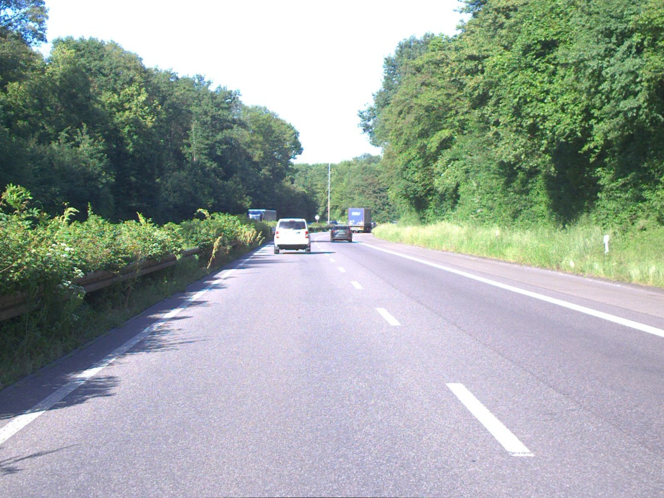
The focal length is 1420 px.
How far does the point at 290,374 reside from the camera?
14.0 m

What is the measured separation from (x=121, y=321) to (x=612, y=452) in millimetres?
11871

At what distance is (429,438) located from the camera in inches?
395

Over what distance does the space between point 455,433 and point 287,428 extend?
1211 millimetres

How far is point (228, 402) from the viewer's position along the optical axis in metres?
11.7

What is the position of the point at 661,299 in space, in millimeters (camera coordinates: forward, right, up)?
(27509, 6346, -961)

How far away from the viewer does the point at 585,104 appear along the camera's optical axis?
50435 millimetres

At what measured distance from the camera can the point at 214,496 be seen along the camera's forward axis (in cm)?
777

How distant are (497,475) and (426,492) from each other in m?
0.65

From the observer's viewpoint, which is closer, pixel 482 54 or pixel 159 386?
pixel 159 386

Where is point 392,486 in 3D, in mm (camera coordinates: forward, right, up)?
(8132, 348, -1349)

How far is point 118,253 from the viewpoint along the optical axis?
867 inches

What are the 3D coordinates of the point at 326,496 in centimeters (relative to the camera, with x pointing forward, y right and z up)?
(782, -3, -136)

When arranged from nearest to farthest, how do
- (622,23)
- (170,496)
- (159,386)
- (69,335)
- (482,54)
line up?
1. (170,496)
2. (159,386)
3. (69,335)
4. (622,23)
5. (482,54)

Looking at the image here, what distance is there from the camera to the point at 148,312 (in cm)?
2325

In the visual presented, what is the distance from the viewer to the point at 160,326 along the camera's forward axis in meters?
20.0

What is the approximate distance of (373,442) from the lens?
9.83 m

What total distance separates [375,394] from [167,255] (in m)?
17.8

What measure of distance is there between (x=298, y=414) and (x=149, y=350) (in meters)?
5.52

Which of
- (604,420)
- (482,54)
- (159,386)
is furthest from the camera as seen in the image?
(482,54)

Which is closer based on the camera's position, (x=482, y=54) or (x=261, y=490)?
(x=261, y=490)

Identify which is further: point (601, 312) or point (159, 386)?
point (601, 312)

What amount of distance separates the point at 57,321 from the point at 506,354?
17.4ft
